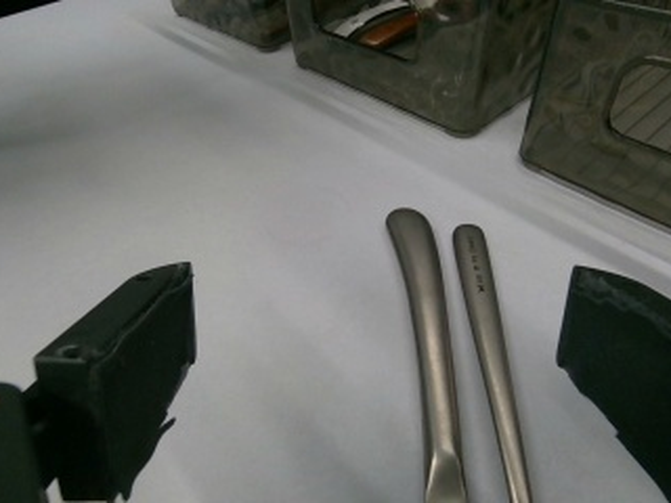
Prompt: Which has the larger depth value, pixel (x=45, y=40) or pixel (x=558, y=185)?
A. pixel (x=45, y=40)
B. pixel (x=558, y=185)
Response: A.

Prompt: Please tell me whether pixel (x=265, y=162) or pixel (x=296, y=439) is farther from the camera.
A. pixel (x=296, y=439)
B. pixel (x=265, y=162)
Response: B.

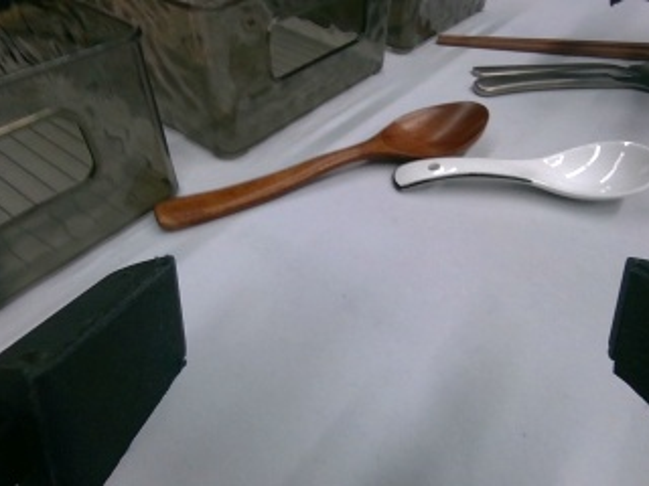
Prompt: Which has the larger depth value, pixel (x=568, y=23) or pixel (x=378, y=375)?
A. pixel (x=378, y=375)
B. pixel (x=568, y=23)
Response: B.

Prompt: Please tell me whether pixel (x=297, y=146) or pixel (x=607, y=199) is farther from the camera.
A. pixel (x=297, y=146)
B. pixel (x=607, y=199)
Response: A.

